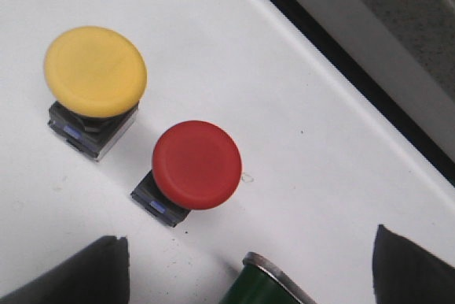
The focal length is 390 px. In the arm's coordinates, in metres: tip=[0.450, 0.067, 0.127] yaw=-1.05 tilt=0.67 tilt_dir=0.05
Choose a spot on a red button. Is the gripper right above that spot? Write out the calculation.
Red button: at (196, 159)
Going straight down, the gripper lands at: (176, 271)
Error right in the image ~ -0.010 m (as if seen from straight overhead; perspective puts the point's pixel right of the landing spot)
Error up in the image ~ 0.047 m
Image right, in the arm's axes = (cos(yaw), sin(yaw)) = (cos(-1.05), sin(-1.05)) = (0.498, -0.867)
Image up, in the arm's axes = (-sin(yaw), cos(yaw)) = (0.867, 0.498)
Move = error right * image right + error up * image up = -0.010 * (0.498, -0.867) + 0.047 * (0.867, 0.498) = (0.036, 0.032) m
Goal = tip + move = (0.450, 0.067) + (0.036, 0.032) = (0.486, 0.099) m
Length of the move = sqrt(0.036**2 + 0.032**2) = 0.048 m
Lined up (within 0.02 m)? 0.048 >= 0.02, so no
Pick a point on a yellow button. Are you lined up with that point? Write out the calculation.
Yellow button: at (95, 68)
Going straight down, the gripper lands at: (176, 271)
Error right in the image ~ -0.052 m
Error up in the image ~ 0.078 m
Image right, in the arm's axes = (cos(yaw), sin(yaw)) = (cos(-1.05), sin(-1.05)) = (0.498, -0.867)
Image up, in the arm's axes = (-sin(yaw), cos(yaw)) = (0.867, 0.498)
Move = error right * image right + error up * image up = -0.052 * (0.498, -0.867) + 0.078 * (0.867, 0.498) = (0.042, 0.084) m
Goal = tip + move = (0.450, 0.067) + (0.042, 0.084) = (0.492, 0.151) m
Length of the move = sqrt(0.042**2 + 0.084**2) = 0.094 m
Lined up (within 0.02 m)? 0.094 >= 0.02, so no
